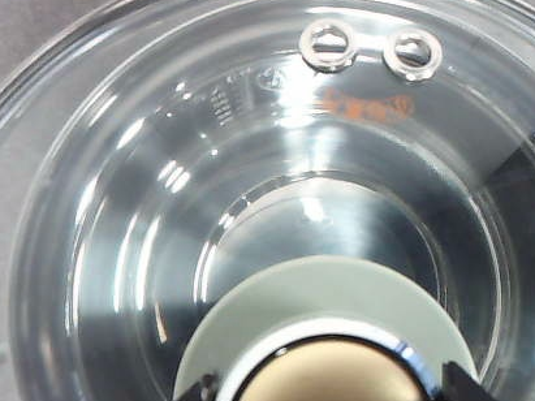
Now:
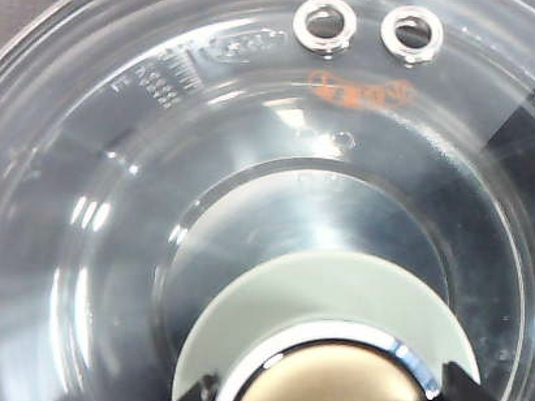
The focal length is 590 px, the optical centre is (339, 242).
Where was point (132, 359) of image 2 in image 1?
[178, 320]
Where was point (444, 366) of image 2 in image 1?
moved
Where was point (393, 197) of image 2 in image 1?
[394, 202]
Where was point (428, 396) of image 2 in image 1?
moved
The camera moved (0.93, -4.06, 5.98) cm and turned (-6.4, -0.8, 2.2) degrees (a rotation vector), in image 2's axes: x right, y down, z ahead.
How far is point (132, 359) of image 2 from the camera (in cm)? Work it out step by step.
In image 1: (178, 320)
Lens distortion: small
With the camera's turn undone = (178, 320) rotated by (6.4, 0.8, -2.2) degrees = (190, 259)
Disparity in y = 259 − 359 = -100 px
Pixels from centre = 259 − 242 = 17 px
Depth = (focal length × move down − pixels from centre × move ahead) ÷ disparity = (590 × (-4.06) − 17 × 5.98) ÷ (-100) = (-2395.4 − 101.66) ÷ (-100) = -2497.06 ÷ (-100) = 25.0 cm
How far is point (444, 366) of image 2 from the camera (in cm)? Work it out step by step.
In image 1: it moved, so can't triangulate
Estimated depth ≈ 12.2 cm
